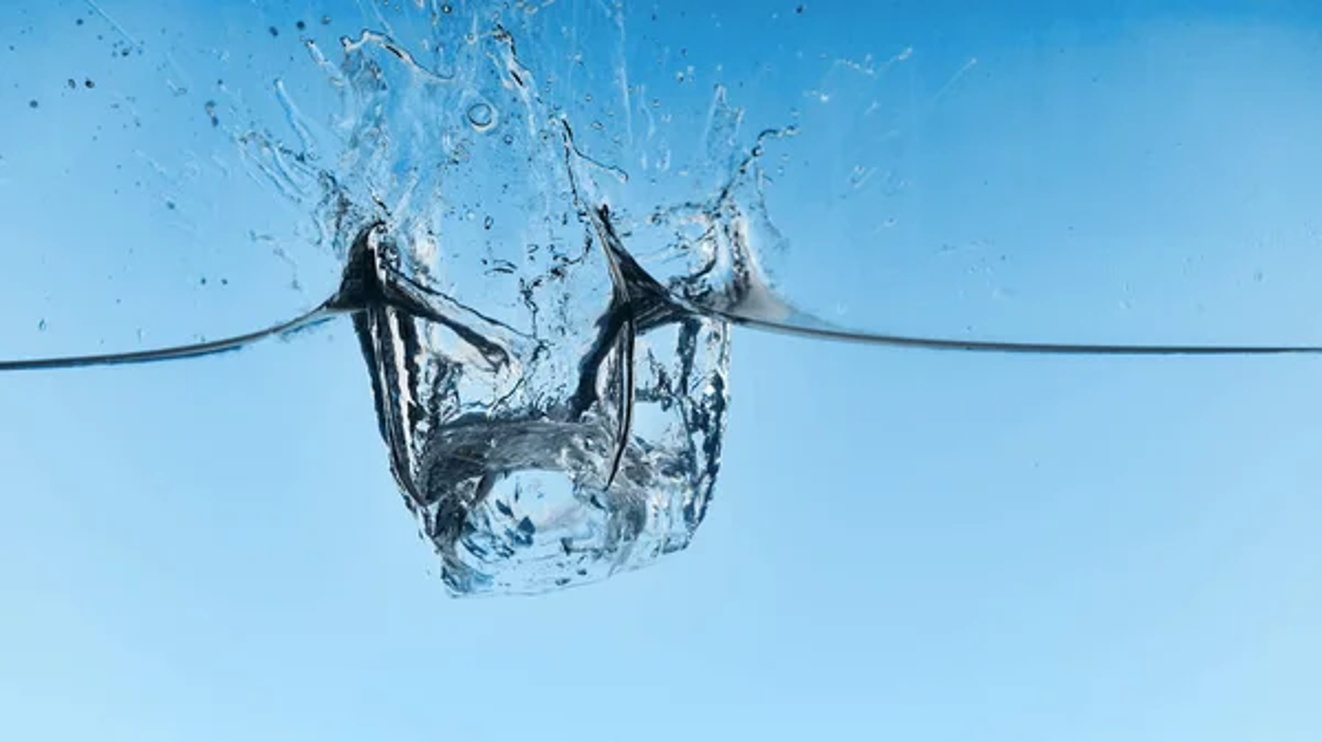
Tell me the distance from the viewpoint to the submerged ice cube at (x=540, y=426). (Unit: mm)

221 millimeters

